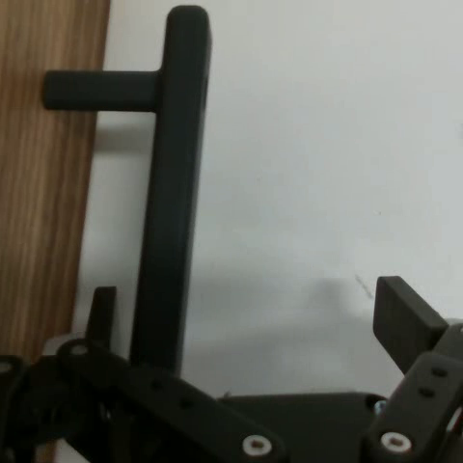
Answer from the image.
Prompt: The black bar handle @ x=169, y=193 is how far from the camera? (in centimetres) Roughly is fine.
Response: 17 centimetres

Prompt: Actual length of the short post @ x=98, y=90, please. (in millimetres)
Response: 38 millimetres

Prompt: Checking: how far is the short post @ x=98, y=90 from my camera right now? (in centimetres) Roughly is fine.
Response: 18 centimetres

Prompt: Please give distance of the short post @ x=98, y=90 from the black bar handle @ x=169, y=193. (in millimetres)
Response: 41 millimetres

